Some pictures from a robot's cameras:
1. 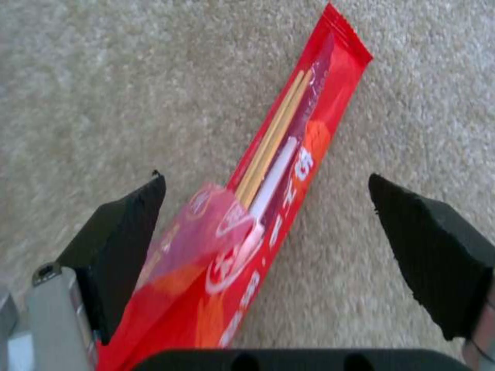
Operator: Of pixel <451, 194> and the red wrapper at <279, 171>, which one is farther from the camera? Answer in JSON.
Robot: {"answer": "pixel <451, 194>"}
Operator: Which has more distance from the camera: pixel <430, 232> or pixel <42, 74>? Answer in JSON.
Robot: {"answer": "pixel <42, 74>"}
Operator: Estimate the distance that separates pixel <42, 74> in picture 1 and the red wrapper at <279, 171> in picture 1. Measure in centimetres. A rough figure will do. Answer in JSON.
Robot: {"answer_cm": 16}
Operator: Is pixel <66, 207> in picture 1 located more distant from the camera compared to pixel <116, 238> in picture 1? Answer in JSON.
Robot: {"answer": true}
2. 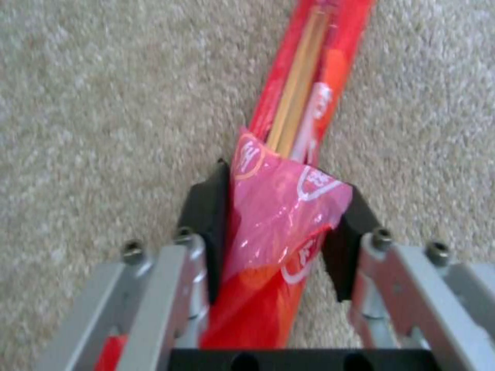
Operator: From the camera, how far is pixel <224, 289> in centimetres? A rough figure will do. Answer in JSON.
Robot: {"answer_cm": 10}
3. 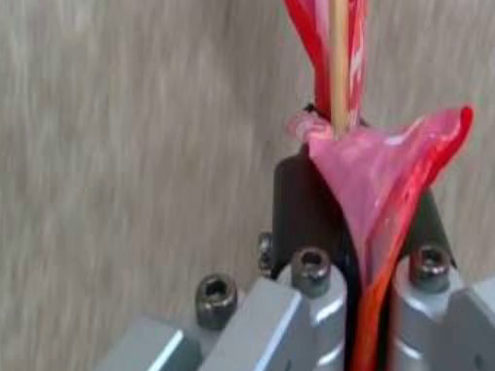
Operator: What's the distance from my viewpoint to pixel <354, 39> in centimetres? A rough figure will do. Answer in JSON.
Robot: {"answer_cm": 14}
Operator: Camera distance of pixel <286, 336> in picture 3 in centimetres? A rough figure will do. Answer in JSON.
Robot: {"answer_cm": 8}
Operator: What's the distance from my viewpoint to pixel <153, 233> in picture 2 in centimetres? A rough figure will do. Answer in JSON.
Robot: {"answer_cm": 13}
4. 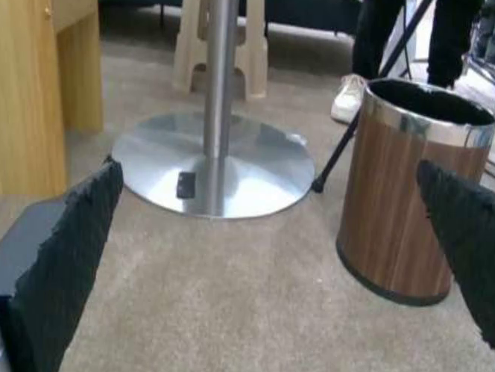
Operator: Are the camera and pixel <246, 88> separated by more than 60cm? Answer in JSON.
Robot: {"answer": true}
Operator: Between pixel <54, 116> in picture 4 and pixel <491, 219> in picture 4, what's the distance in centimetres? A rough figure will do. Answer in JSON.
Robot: {"answer_cm": 76}
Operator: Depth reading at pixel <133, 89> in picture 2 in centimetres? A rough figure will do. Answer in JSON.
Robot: {"answer_cm": 14}
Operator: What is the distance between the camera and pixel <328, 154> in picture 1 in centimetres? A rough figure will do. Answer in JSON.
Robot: {"answer_cm": 17}
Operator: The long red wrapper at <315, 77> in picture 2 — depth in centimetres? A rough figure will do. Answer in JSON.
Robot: {"answer_cm": 13}
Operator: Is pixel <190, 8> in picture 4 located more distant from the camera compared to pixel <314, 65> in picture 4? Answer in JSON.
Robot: {"answer": false}
